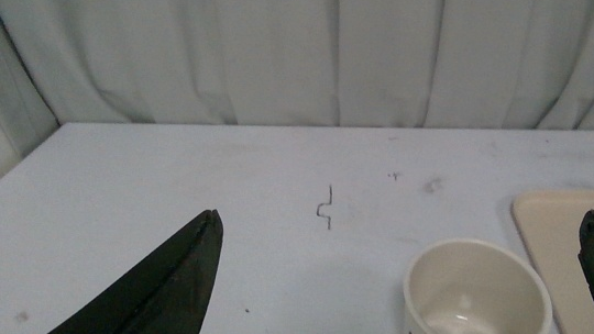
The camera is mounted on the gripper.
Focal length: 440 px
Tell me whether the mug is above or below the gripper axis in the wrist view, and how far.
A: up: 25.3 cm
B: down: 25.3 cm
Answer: B
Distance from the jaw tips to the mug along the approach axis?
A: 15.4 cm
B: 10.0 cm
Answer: A
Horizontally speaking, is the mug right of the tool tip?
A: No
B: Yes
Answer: B
